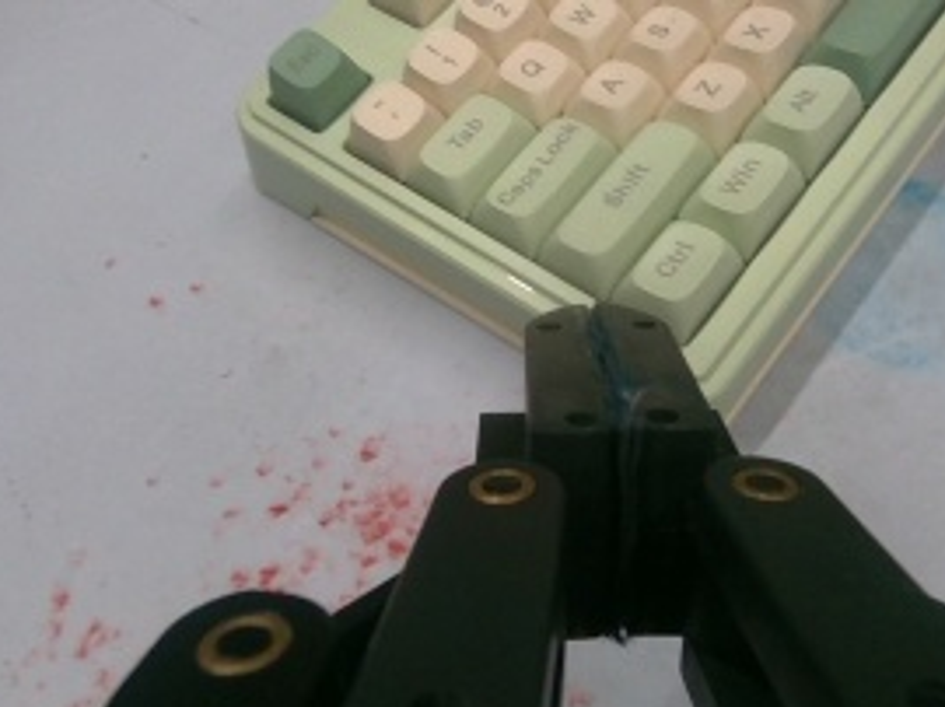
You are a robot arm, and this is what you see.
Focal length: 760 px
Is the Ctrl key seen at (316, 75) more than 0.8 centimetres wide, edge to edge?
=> Yes
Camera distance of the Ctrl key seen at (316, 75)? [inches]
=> 6.9 inches
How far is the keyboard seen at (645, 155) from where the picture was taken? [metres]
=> 0.158 metres
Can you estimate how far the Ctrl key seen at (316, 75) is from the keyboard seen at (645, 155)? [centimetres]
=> 8.0 centimetres
